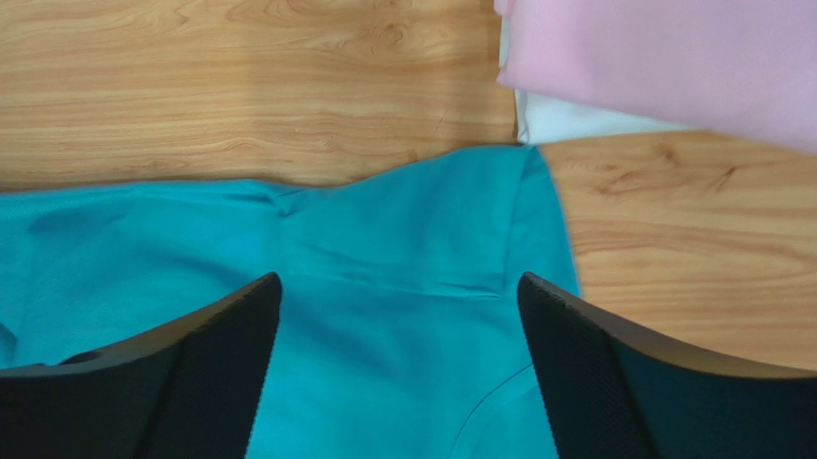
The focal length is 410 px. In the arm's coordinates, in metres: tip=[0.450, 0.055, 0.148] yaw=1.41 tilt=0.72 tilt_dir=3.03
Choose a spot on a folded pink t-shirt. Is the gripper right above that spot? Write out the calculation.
Folded pink t-shirt: pixel (671, 58)
Where the gripper would land: (413, 222)
Error right in the picture ≈ 0.124 m
Error up in the picture ≈ 0.087 m
Picture right, in the arm's axes = (cos(yaw), sin(yaw)) = (cos(1.41), sin(1.41)) = (0.160, 0.987)
Picture up, in the arm's axes = (-sin(yaw), cos(yaw)) = (-0.987, 0.160)
Move = error right * picture right + error up * picture up = 0.124 * (0.160, 0.987) + 0.087 * (-0.987, 0.160) = (-0.066, 0.136) m
Goal = tip + move = (0.450, 0.055) + (-0.066, 0.136) = (0.384, 0.191) m
Distance to move = sqrt((-0.066)^2 + 0.136^2) = 0.151 m
Lined up (within 0.02 m)? 0.151 >= 0.02, so no
